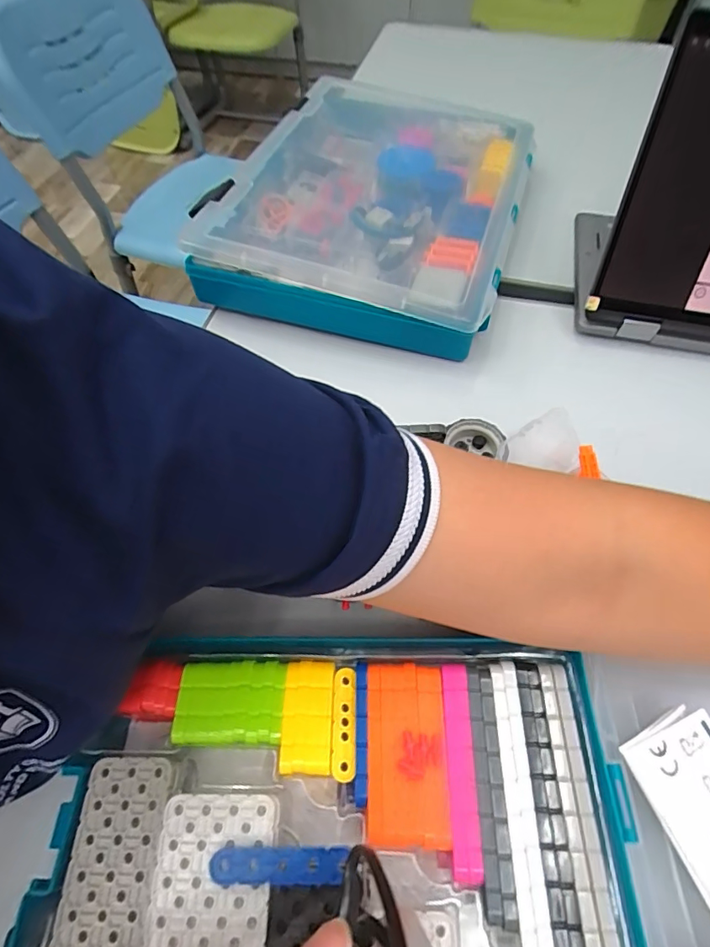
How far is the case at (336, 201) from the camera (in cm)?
49.6
